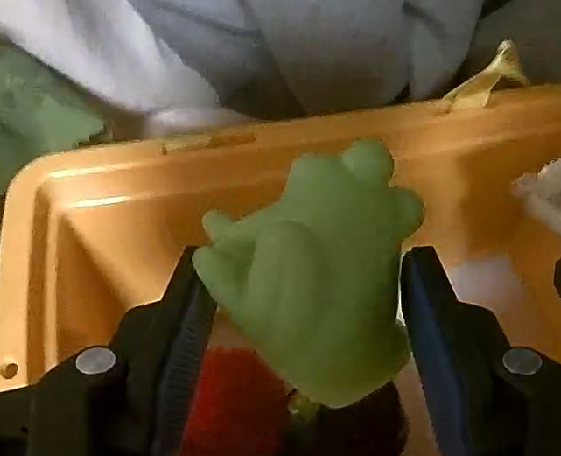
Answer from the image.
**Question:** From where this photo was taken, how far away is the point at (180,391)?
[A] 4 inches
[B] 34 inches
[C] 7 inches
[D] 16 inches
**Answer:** A

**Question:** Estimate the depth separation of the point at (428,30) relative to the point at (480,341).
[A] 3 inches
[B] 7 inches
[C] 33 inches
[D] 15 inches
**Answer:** B

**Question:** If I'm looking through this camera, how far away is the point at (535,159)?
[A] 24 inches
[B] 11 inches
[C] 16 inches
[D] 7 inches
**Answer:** B

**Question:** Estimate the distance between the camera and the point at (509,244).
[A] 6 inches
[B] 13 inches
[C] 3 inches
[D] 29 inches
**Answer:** B

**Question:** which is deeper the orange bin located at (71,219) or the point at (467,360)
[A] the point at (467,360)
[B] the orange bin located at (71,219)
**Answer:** B

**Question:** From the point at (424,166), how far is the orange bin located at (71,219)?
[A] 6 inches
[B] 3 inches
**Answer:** A

